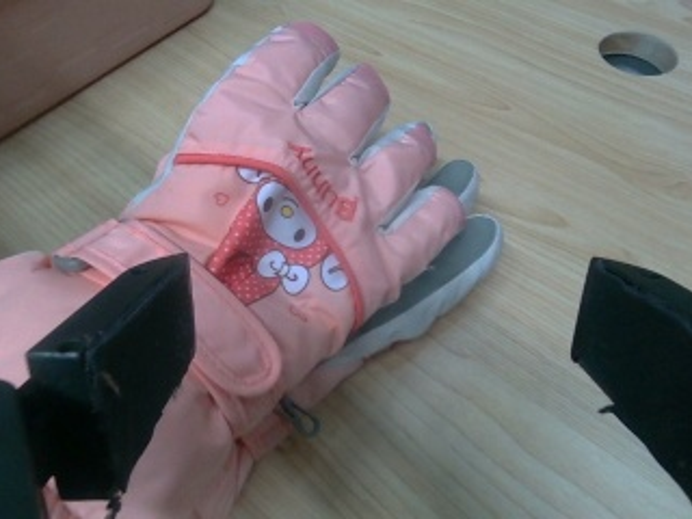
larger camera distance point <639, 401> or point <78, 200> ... point <78, 200>
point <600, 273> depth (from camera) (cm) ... 8.4
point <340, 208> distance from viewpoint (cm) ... 16.4
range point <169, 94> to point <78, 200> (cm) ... 9.7
